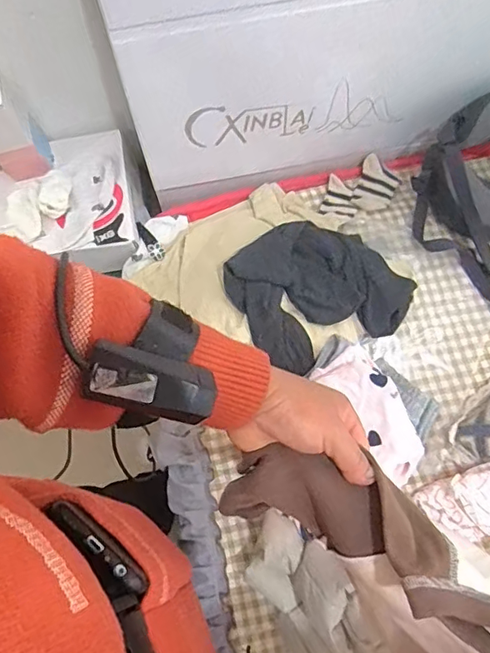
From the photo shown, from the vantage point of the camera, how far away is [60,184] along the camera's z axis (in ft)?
2.636

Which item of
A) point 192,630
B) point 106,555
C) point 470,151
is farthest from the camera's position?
point 470,151

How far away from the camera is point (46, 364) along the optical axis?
10.75 inches

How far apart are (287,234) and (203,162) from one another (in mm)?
186

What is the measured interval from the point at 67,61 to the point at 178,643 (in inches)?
33.31

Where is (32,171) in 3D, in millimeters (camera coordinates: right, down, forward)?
(-367, -268, 877)

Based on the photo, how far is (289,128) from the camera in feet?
2.613

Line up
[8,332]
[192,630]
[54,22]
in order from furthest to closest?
[54,22], [192,630], [8,332]

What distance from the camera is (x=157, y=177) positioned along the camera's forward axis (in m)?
0.847

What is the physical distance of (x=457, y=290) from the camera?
2.697ft

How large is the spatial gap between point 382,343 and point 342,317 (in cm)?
8.5

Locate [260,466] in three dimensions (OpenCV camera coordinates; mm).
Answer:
(11, 104, 380)

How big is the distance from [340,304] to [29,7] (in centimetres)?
63.4

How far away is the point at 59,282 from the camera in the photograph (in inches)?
11.61

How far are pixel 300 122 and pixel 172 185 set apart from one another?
23.6 cm

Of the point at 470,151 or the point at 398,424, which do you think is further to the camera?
the point at 470,151

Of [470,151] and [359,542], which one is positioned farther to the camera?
[470,151]

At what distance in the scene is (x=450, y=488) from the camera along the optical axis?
0.691 meters

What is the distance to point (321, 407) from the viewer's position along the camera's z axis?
1.161 feet

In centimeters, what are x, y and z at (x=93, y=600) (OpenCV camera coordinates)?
(-6.7, 12.2, 22.7)

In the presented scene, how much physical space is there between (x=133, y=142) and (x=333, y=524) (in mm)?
777

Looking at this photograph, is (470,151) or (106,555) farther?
(470,151)

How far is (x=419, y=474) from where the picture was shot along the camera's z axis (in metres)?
0.735
